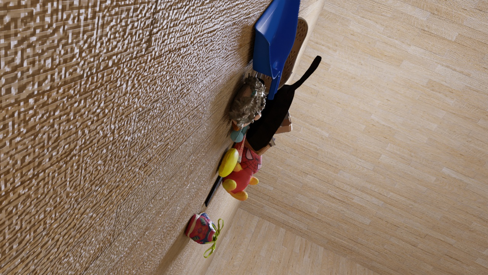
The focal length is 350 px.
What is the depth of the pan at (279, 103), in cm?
103.0
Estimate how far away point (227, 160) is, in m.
1.034
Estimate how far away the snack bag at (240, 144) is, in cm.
117.2
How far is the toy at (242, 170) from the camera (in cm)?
129.5
